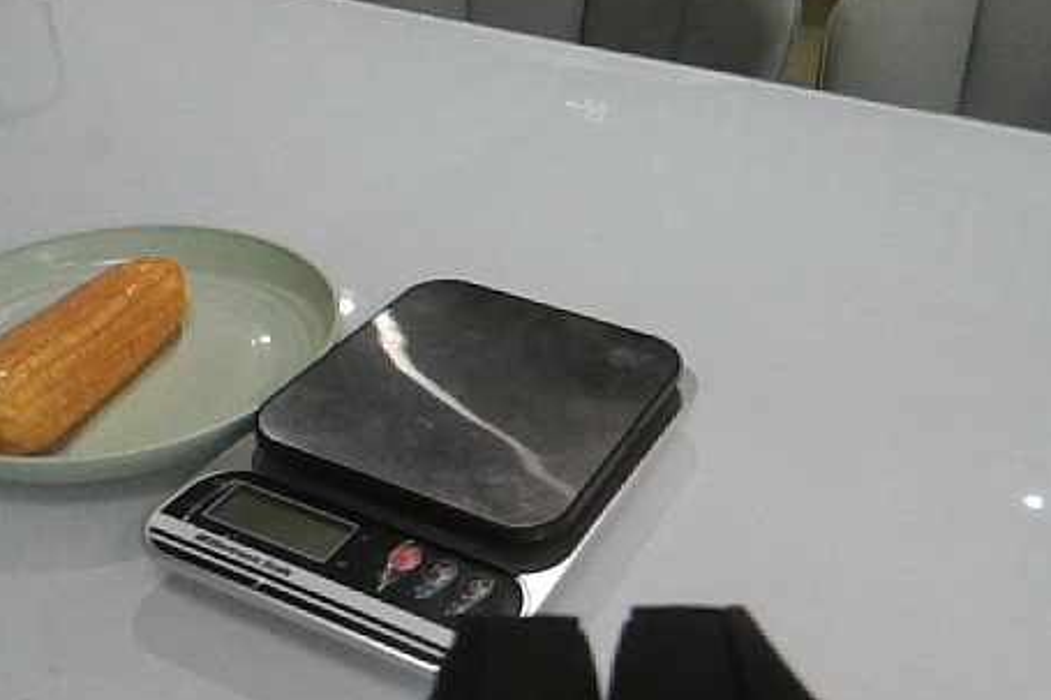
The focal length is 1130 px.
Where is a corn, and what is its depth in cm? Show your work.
Position in the image: (26, 389)
Edge pixels: (40, 312), (105, 399)
Apparent size = √((105 - 40)² + (399 - 312)²) = 109 px
True size ≈ 4.4 cm
Distance = focal length · true size / apparent size = 1130 · 4.4 / 109 = 45.6 cm
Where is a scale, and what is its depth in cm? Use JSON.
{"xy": [416, 488], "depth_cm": 41.2}
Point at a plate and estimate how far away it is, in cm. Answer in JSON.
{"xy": [264, 308], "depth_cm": 56.6}
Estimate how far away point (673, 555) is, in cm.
44.6
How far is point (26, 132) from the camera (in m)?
0.759
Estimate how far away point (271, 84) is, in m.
0.856
